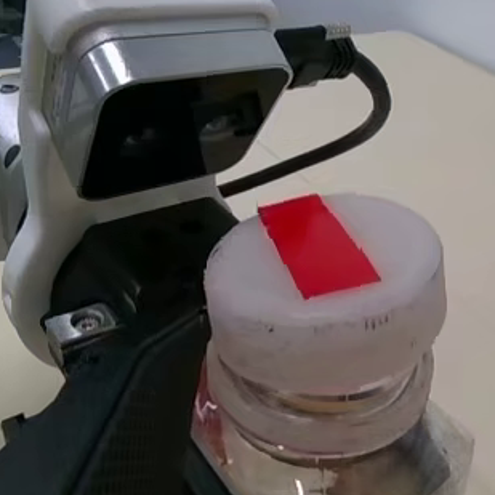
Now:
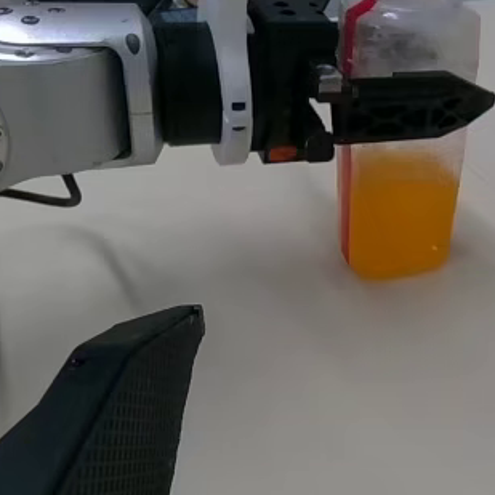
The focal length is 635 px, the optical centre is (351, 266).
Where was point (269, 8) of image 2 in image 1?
moved
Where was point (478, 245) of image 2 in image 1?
hidden
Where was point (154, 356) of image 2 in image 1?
on the gripper
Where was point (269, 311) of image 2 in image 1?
hidden
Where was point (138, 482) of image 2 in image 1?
on the gripper
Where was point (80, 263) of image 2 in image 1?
out of view
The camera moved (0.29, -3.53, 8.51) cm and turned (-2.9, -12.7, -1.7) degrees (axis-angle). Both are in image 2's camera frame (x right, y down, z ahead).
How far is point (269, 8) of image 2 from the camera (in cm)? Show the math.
Same point in image 1: it moved, so can't triangulate
Estimated depth ~ 24.2 cm
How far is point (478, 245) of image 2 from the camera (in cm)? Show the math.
Same point in image 1: hidden, so can't triangulate
Estimated depth ~ 34.9 cm
